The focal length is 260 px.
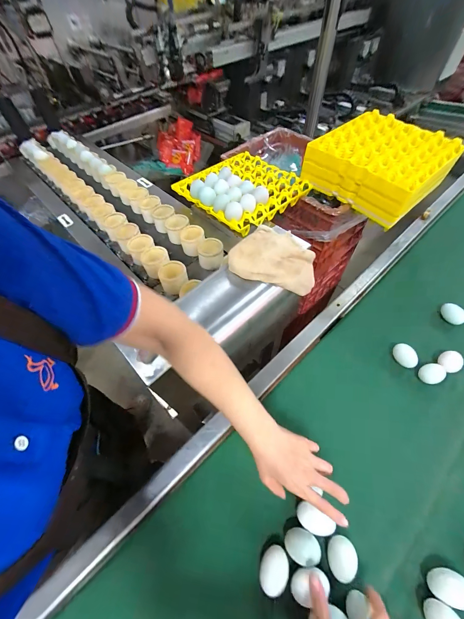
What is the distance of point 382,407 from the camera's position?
0.573m

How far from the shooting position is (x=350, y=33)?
5.085ft

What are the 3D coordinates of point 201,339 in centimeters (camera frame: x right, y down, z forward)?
(-4.2, 4.0, 34.3)

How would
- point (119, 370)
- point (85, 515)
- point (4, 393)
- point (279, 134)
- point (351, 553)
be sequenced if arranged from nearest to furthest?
point (4, 393) → point (351, 553) → point (85, 515) → point (279, 134) → point (119, 370)

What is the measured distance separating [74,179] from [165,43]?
3.426 feet

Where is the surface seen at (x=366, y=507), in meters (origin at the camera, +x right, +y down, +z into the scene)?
(0.247, 0.362, 0.467)

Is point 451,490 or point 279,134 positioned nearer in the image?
point 451,490

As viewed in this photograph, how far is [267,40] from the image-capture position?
1306mm

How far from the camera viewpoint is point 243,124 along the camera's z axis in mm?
1541

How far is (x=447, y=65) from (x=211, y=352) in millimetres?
2595

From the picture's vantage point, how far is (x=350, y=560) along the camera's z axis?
1.296 feet

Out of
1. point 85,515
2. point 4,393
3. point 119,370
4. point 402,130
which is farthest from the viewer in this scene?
point 119,370

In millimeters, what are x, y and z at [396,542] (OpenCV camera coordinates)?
(278, 394, 432)

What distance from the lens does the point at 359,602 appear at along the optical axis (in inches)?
14.55

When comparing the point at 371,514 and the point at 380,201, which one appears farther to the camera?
the point at 380,201

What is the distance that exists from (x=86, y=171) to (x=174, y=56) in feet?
3.542

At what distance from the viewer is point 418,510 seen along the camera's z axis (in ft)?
1.500

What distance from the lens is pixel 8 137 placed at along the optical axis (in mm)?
977

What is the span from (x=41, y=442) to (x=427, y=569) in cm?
59.0

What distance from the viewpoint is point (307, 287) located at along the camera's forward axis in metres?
0.525

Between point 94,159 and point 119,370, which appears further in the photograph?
point 119,370

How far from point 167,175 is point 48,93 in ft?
2.053

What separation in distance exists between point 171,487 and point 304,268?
19.35 inches
